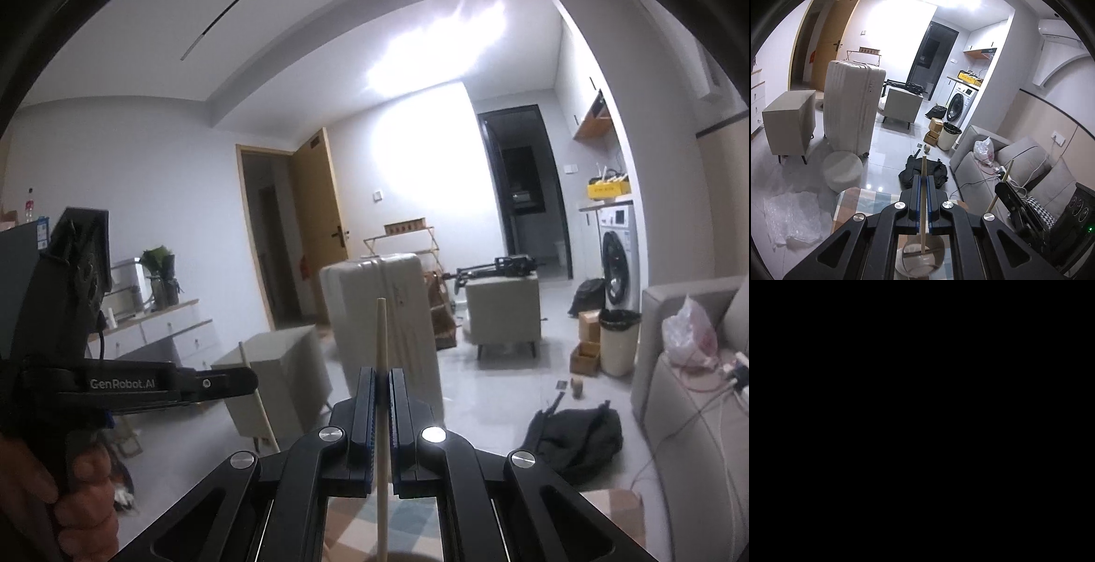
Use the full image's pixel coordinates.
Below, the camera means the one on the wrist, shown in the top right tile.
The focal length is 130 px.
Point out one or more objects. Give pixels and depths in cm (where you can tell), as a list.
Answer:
- grey sofa [1019,163]: 87.8 cm
- round stool [842,170]: 68.2 cm
- white suitcase [852,107]: 68.9 cm
- wooden chopstick [923,202]
- grey-white utensil holder [920,261]: 24.2 cm
- black bag [936,172]

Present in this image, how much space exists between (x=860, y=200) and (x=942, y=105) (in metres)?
2.801

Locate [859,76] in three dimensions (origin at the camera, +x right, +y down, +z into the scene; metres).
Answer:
(-0.353, -0.386, 0.599)

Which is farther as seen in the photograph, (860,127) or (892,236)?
(860,127)

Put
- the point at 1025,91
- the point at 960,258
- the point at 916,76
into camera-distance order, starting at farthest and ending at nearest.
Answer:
the point at 916,76 → the point at 1025,91 → the point at 960,258

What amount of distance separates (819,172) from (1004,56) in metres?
2.189

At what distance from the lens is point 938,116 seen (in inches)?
89.24

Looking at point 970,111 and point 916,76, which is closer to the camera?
point 970,111

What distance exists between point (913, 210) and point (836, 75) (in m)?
0.887

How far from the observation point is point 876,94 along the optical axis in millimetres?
766

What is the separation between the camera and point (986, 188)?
78.0 cm

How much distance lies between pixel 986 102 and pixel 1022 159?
2.827 ft

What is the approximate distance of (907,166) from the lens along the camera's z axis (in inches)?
43.21

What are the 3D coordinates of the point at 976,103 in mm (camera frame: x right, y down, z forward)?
(669, -535, 1473)

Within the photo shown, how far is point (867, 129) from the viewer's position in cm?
88.8

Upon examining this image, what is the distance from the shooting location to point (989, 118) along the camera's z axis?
62.00 inches

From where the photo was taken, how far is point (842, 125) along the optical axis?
71.3cm

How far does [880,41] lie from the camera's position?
1.831m
